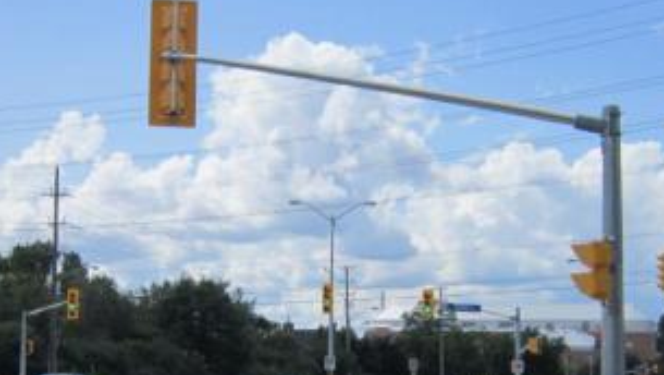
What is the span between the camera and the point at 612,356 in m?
14.1

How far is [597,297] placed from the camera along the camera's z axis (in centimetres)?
1393

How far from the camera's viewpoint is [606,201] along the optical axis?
14766 mm

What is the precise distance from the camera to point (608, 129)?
49.5ft

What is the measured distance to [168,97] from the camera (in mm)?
14919

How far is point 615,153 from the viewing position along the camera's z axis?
14927 mm

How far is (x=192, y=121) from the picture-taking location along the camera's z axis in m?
15.2
